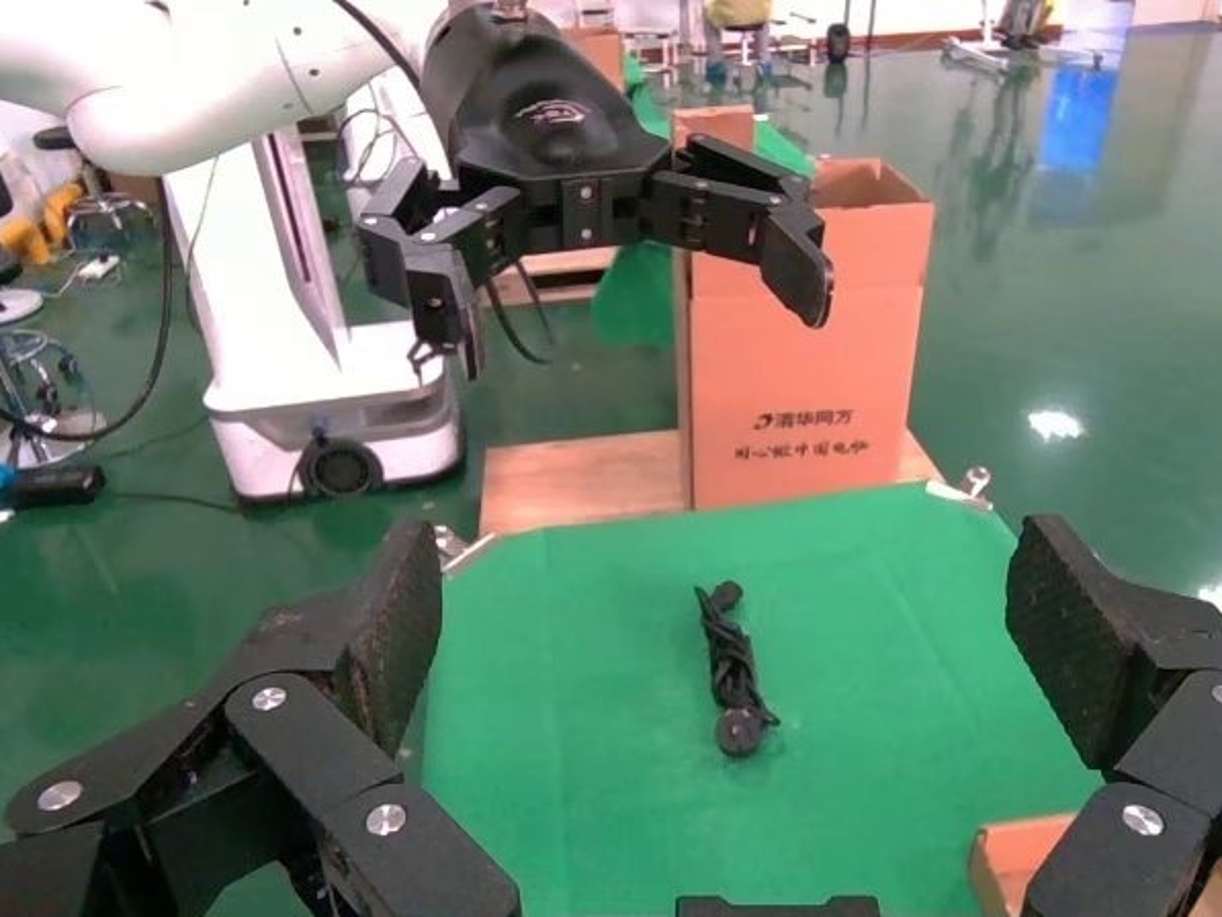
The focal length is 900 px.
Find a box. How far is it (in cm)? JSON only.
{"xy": [791, 389], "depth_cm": 165.4}
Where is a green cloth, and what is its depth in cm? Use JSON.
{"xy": [580, 772], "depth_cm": 70.9}
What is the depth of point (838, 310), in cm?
156.0
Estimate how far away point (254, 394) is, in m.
2.204
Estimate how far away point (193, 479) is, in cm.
259.2
